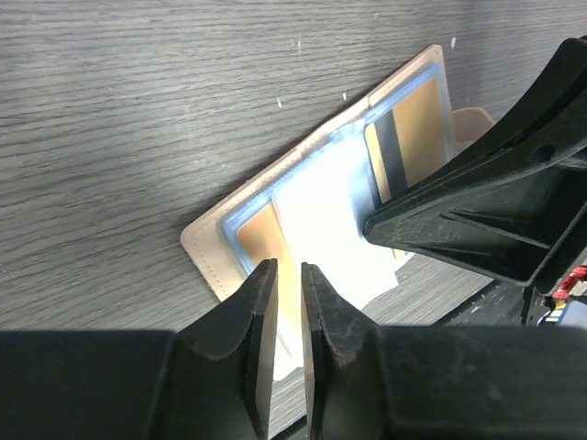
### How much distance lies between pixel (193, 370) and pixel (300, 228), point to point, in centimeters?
13.2

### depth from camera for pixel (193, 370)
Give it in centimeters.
4.2

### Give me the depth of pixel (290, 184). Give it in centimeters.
16.4

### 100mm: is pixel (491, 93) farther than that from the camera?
Yes

